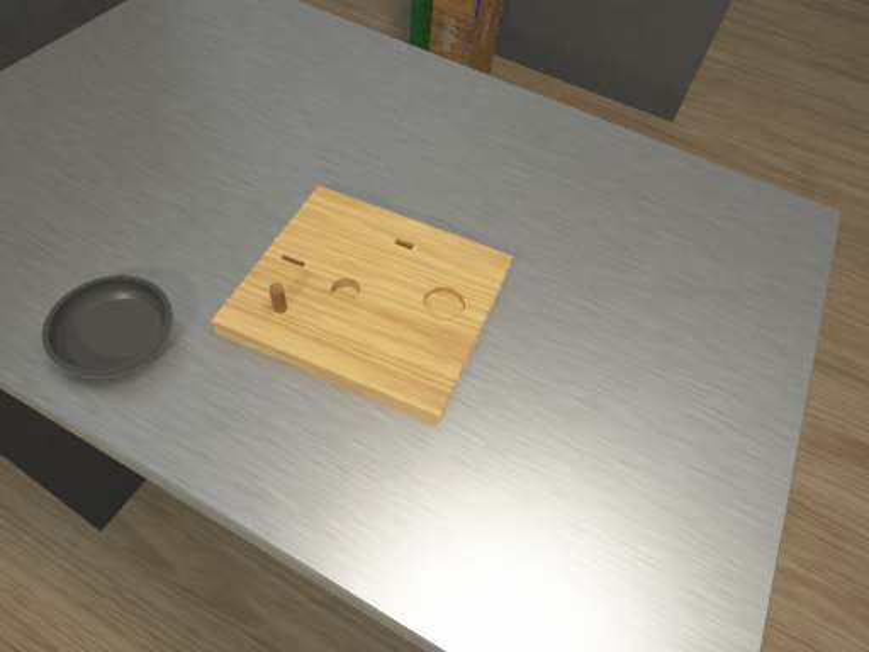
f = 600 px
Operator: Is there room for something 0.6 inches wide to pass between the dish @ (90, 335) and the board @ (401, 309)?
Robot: Yes.
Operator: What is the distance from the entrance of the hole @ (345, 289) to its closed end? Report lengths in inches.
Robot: 0.4
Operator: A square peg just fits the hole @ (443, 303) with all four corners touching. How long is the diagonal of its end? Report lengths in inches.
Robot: 1.2
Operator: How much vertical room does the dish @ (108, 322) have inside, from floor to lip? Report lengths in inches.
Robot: 0.6
